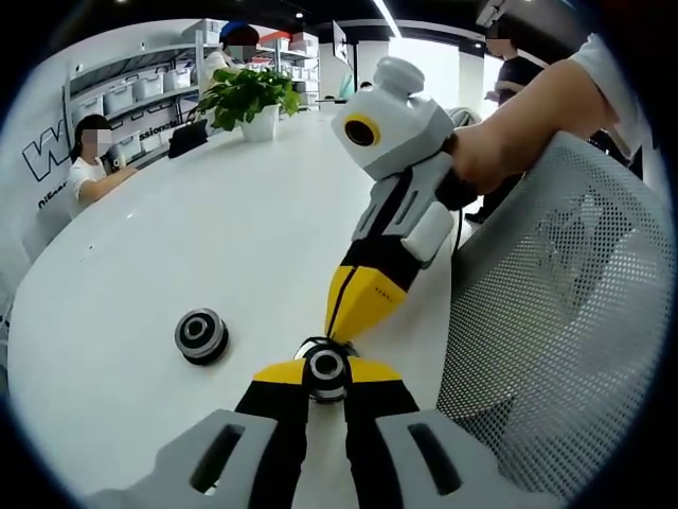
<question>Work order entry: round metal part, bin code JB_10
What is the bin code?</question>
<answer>The bin code is JB_10.</answer>
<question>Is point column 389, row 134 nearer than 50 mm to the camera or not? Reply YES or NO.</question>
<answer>NO</answer>
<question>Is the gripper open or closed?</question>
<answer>Partly open, around a round part.</answer>
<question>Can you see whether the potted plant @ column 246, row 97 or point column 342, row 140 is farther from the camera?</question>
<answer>potted plant @ column 246, row 97</answer>
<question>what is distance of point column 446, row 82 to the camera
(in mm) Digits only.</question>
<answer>2989</answer>
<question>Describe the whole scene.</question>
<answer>A gripper with yellow-tipped fingers is at a black and silver ring-shaped part on a white table, with a similar part to the left. Another yellow-tipped handheld device reaches in from the right beside a grey mesh surface. A potted plant, people and shelves of bins are in the background.</answer>
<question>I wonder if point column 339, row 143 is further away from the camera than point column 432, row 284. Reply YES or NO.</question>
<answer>YES</answer>
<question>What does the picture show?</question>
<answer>A wrist-camera view of yellow-tipped grippers working with round black and silver parts on a white table in a room with people and shelves.</answer>
